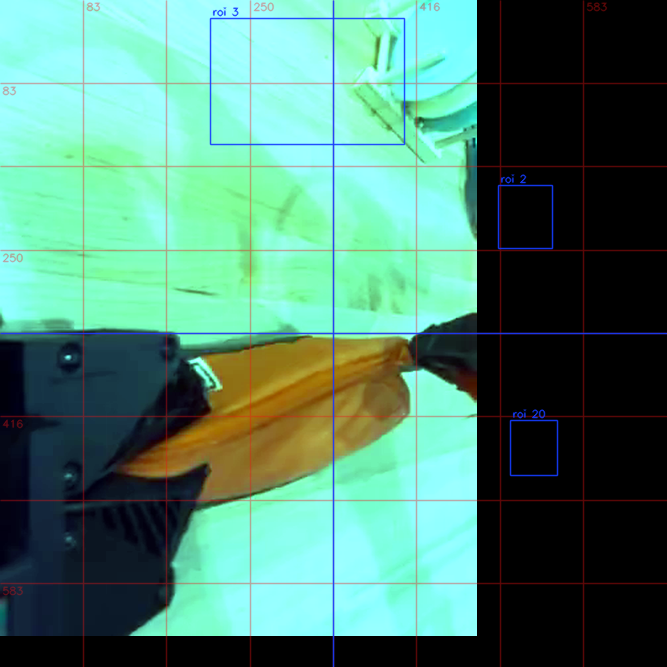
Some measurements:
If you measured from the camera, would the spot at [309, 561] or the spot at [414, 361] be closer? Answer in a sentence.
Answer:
The spot at [414, 361] is nearer.
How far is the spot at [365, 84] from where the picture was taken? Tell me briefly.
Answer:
39 cm or so.
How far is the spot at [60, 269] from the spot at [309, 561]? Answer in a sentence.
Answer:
They're about 26 cm apart.
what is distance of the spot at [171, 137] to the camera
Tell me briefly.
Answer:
Maybe 27 cm.
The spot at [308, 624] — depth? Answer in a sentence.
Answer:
It's 34 cm away.
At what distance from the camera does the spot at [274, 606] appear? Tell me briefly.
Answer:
Close to 32 cm.
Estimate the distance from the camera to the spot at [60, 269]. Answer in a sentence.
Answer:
The spot at [60, 269] sits about 23 cm away.
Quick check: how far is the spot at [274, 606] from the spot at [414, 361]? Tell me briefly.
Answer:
19 cm or so.
